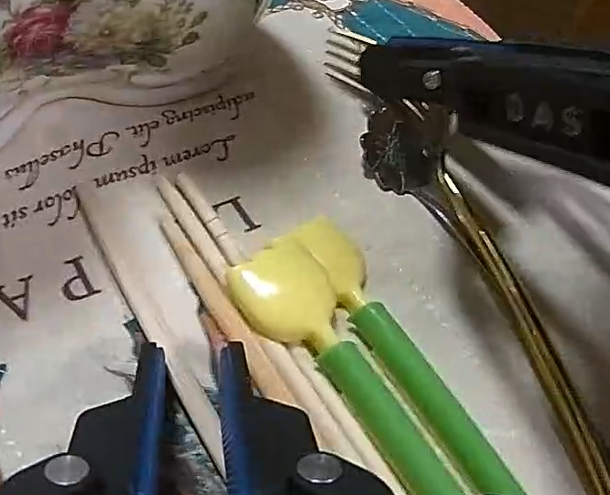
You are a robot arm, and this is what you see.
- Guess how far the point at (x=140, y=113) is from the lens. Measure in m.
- Approx. 0.175 meters
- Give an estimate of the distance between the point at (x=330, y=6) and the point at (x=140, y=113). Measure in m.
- Approx. 0.115 meters
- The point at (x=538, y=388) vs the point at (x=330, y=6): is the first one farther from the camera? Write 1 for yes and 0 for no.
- 0
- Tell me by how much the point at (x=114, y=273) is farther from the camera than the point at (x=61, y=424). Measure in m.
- Approx. 0.026 meters
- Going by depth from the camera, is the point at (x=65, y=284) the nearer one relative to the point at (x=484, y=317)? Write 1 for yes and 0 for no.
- 1
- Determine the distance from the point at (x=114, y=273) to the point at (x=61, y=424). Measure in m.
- Approx. 0.043 meters
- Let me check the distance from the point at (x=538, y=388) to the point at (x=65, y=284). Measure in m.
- Approx. 0.134 meters
